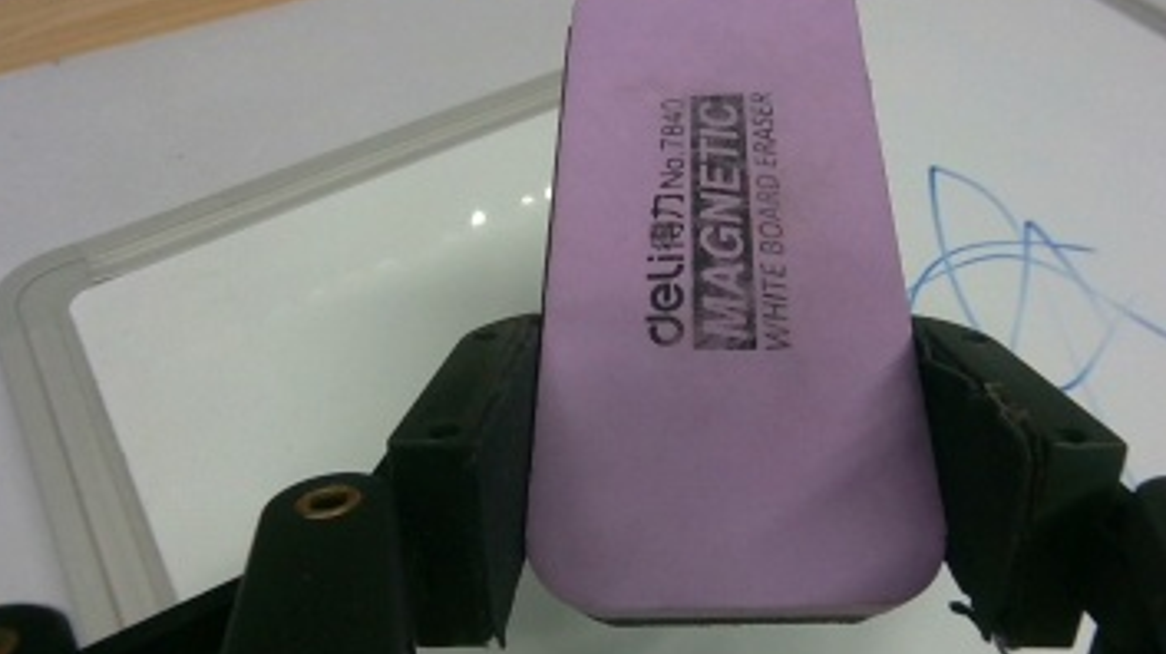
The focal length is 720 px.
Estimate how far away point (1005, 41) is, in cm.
30.9
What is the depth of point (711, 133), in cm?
10.1
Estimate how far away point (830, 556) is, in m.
0.08
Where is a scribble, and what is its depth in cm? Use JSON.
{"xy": [1035, 262], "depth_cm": 23.5}
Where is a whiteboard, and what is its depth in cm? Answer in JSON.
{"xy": [1124, 196], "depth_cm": 25.8}
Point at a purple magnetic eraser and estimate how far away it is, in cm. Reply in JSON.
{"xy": [734, 503], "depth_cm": 8.1}
